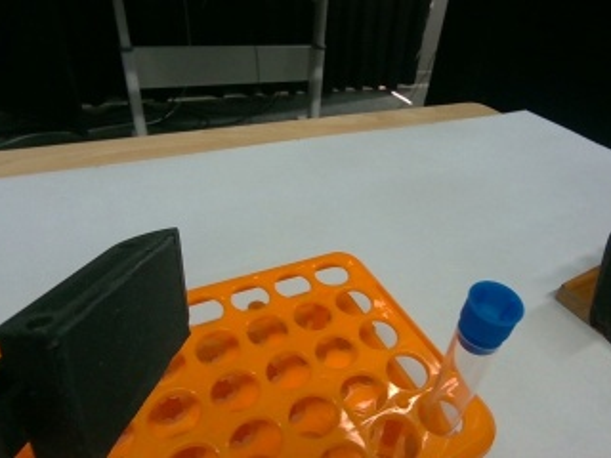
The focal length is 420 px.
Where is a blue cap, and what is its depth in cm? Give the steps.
Position in the image: (491, 317)
Edges: (464, 344), (507, 288)
Size in the image = sqrt((507 - 464)^2 + (344 - 288)^2) = 71 px
Real size: about 2.1 cm
Depth = focal length * real size / size in the image = 420 * 2.1 / 71 = 12.4 cm
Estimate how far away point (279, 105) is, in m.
2.22
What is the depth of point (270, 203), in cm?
35.7
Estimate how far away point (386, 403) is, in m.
0.17
